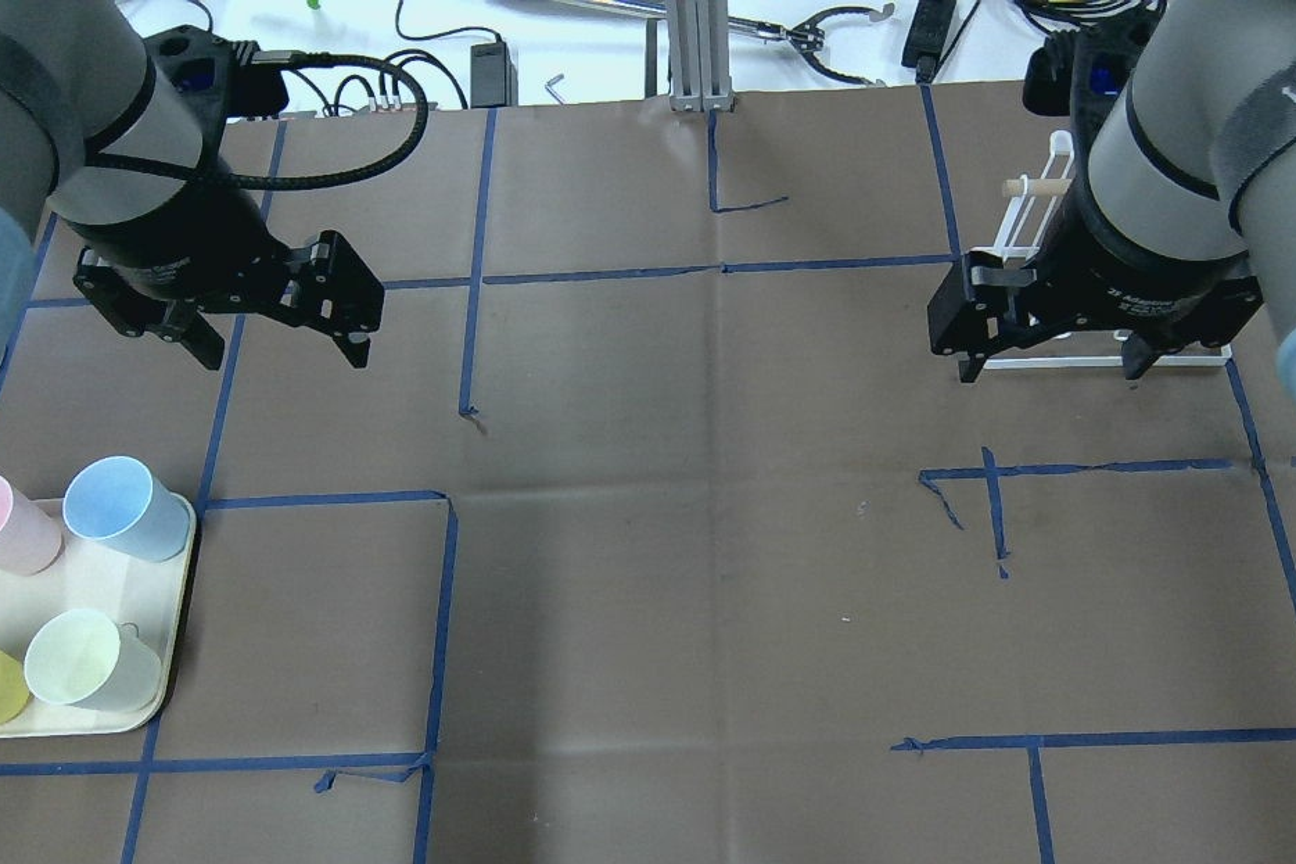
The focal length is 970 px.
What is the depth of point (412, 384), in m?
0.948
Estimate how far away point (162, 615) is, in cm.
85.8
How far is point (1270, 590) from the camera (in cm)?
81.9
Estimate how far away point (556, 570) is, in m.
0.862
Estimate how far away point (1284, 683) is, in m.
0.784
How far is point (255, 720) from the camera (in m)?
0.815
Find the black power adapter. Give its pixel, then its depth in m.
(494, 78), 1.203 m
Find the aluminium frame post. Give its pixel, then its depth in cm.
(702, 81), 103.2 cm
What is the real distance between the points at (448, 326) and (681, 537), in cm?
33.4
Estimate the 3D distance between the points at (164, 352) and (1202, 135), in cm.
97.3
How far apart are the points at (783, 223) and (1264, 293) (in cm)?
76.0
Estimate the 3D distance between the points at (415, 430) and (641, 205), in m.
0.338
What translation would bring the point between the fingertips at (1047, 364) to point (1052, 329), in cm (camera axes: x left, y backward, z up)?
2.6, 8.0, 0.6
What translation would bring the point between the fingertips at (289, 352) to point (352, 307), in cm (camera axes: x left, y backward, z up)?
-6.5, 7.2, 1.4
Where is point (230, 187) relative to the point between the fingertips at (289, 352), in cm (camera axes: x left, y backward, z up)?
-2.9, 13.5, 5.8
